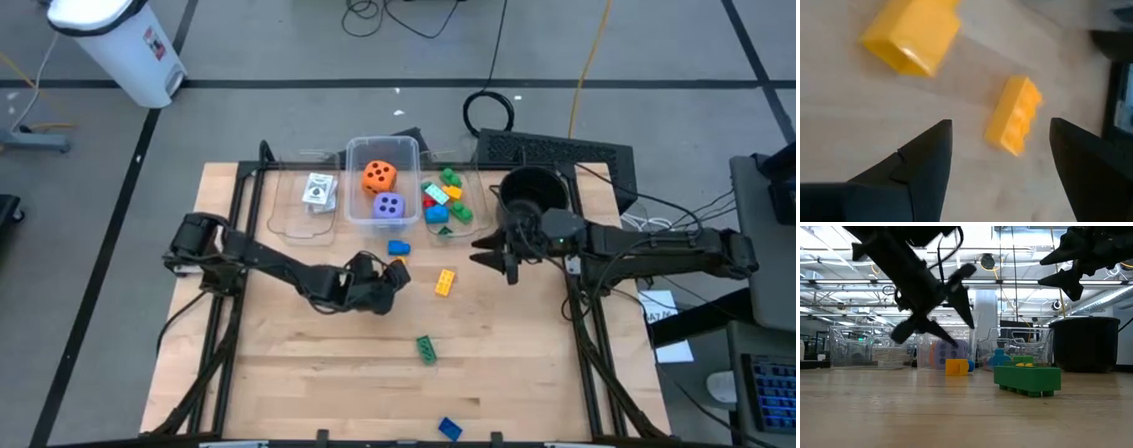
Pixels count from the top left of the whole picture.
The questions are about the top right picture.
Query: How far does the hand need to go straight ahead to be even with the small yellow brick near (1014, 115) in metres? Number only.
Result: 0.097
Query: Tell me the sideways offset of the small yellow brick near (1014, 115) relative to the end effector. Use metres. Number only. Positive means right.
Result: 0.021
